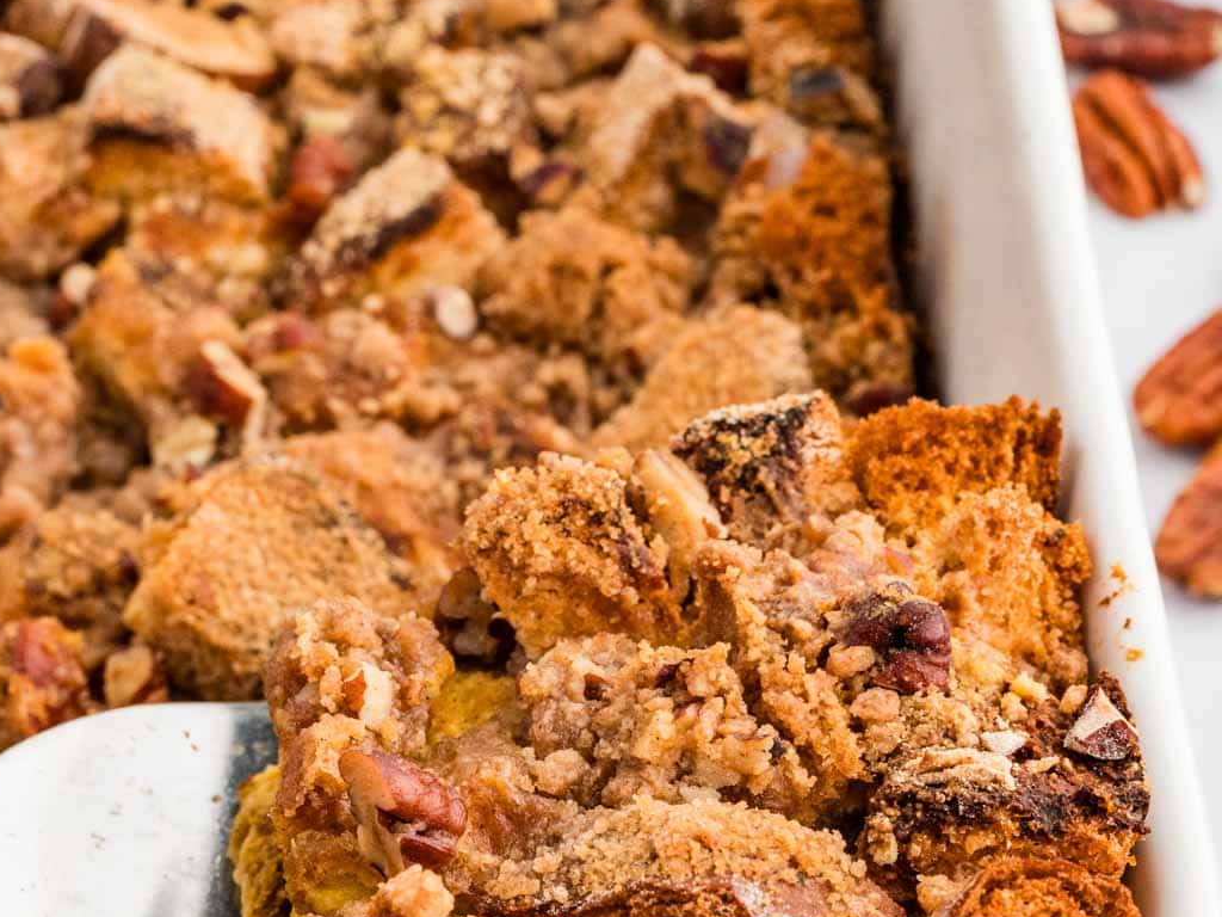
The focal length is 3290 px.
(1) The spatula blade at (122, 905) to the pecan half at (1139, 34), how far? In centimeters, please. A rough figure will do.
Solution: Approximately 22 cm
